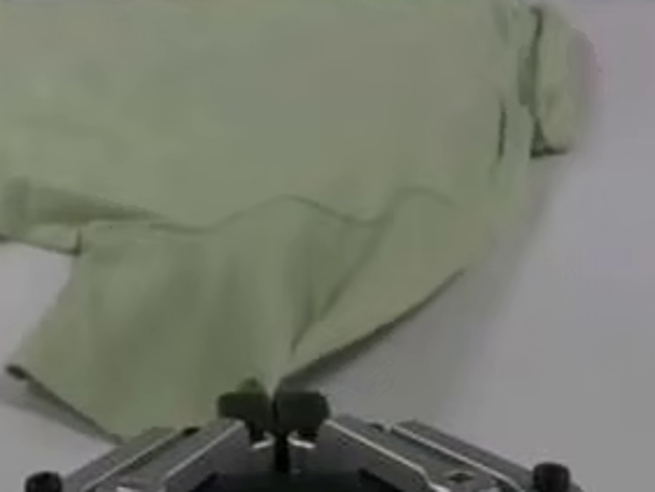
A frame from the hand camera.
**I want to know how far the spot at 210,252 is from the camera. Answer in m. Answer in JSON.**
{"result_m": 0.323}

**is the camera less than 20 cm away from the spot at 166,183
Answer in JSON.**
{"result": false}

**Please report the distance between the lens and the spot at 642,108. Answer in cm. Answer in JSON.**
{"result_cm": 45.9}

